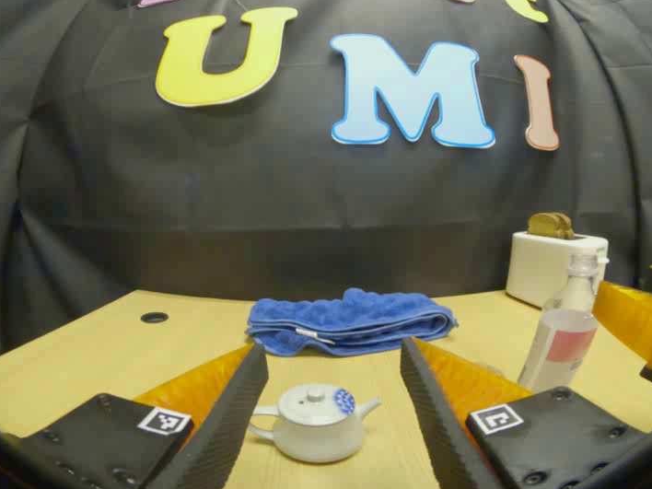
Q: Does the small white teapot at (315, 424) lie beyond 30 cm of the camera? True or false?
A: false
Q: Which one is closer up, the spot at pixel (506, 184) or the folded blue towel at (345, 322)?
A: That's the folded blue towel at (345, 322).
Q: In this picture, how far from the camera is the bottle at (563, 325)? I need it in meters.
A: 0.177 m, roughly.
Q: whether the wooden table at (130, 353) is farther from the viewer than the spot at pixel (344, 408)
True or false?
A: true
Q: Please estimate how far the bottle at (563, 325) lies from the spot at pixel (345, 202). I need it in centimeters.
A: It's about 48.9 cm.
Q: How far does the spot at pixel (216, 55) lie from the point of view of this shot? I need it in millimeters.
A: It's roughly 538 mm from the lens.
